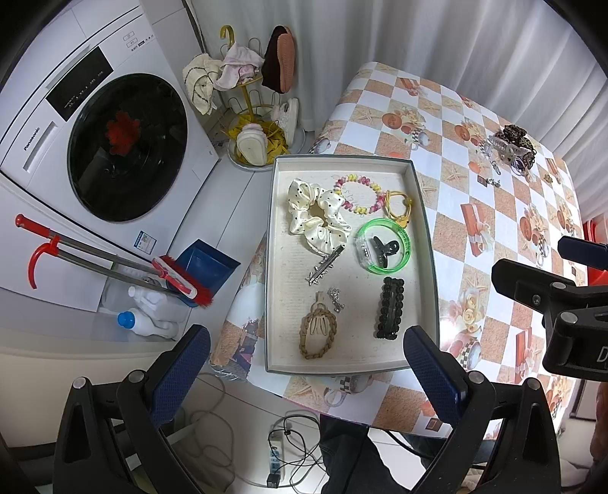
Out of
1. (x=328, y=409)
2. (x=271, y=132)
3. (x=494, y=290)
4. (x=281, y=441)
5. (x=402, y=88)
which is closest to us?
(x=328, y=409)

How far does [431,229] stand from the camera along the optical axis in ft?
1.053

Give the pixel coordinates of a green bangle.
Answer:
(384, 245)

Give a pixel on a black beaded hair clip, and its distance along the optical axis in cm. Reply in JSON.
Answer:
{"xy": [389, 313], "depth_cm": 27.9}

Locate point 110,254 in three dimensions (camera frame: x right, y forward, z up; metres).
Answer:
(-0.490, 0.434, 0.013)

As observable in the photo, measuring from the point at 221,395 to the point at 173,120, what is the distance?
1053 millimetres

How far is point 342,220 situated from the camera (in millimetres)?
308

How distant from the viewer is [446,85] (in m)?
0.554

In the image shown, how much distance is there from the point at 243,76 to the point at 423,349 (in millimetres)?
860

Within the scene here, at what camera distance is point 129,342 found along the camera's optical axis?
0.556 meters

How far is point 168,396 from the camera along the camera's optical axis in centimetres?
6.5

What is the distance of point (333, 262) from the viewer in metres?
0.307

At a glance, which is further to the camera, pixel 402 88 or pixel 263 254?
pixel 402 88

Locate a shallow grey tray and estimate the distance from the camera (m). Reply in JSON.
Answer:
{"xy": [425, 227], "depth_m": 0.289}

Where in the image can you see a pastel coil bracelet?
[359,193]

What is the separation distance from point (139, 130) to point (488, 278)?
3.108 feet

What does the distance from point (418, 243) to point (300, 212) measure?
0.560ft

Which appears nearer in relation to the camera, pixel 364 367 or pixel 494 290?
pixel 364 367

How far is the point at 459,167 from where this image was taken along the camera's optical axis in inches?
13.93

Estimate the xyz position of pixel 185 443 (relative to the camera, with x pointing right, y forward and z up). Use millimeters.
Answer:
(-539, 695, -814)

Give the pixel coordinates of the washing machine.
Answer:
[95, 151]

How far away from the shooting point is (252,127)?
0.814m

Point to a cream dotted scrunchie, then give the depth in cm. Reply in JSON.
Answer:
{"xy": [317, 214], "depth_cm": 31.2}
